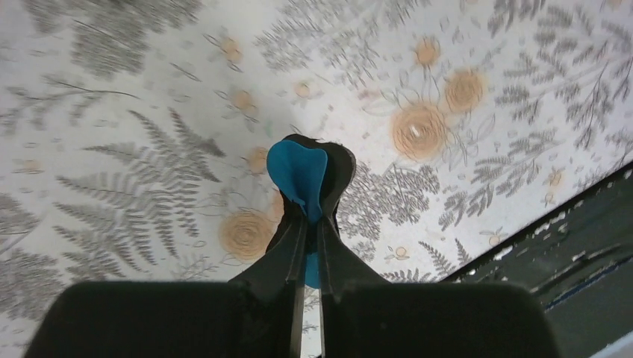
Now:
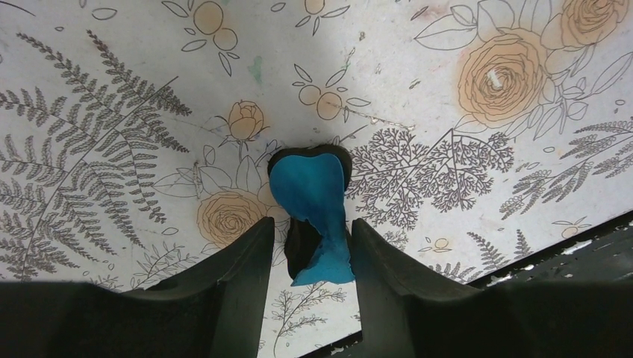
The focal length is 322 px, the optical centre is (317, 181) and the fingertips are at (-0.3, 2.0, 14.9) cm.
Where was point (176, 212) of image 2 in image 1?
[206, 228]
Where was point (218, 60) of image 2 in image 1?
[245, 123]
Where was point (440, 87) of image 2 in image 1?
[382, 137]
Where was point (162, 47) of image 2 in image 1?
[212, 116]
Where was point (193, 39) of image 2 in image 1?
[231, 111]
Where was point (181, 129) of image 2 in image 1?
[217, 166]
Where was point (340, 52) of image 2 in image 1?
[318, 118]
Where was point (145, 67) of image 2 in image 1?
[200, 128]
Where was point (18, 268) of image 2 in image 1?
[79, 278]
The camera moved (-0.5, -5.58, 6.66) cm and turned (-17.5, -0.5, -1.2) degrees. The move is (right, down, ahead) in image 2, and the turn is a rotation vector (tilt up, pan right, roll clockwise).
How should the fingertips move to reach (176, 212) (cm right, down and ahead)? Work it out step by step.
Same point in image 1: (206, 228)
Lens distortion: small
Without the rotation = (206, 228) rotated by (17.5, 0.5, 1.2) degrees = (209, 127)
Parallax in y = 127 - 212 = -85 px
Pixels from centre = 127 - 181 = -54 px
Depth = (focal length · move down - pixels from centre · move ahead) / parallax = (322 · (-5.58) - (-54) · 6.66) / (-85) = (-1796.76 - (-359.64)) / (-85) = -1437.12 / (-85) = 16.9 cm
Right of the camera = (x - centre x) · depth / focal length = (176 - 317) · 16.9 / 322 = -7.4 cm
Down from the camera = (y - centre y) · depth / focal length = (212 - 181) · 16.9 / 322 = 1.6 cm
From the fingertips = (right, down, depth) - fingertips = (-7.4, 1.6, 16.9) - (-0.3, 2.0, 14.9) = (-7.1, -0.4, 2.0) cm
Would closing now pinch that exact spot? no
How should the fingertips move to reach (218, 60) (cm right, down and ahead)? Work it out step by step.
Same point in image 1: (245, 123)
Lens distortion: small
Without the rotation = (245, 123) rotated by (17.5, 0.5, 1.2) degrees = (243, 10)
Parallax in y = 10 - 60 = -50 px
Pixels from centre = 10 - 181 = -171 px
Depth = (focal length · move down - pixels from centre · move ahead) / parallax = (322 · (-5.58) - (-171) · 6.66) / (-50) = (-1796.76 - (-1138.86)) / (-50) = -657.9 / (-50) = 13.2 cm
Right of the camera = (x - centre x) · depth / focal length = (218 - 317) · 13.2 / 322 = -4.1 cm
Down from the camera = (y - centre y) · depth / focal length = (60 - 181) · 13.2 / 322 = -5.0 cm
From the fingertips = (right, down, depth) - fingertips = (-4.1, -5.0, 13.2) - (-0.3, 2.0, 14.9) = (-3.8, -7.0, -1.7) cm
Would closing now pinch that exact spot? no
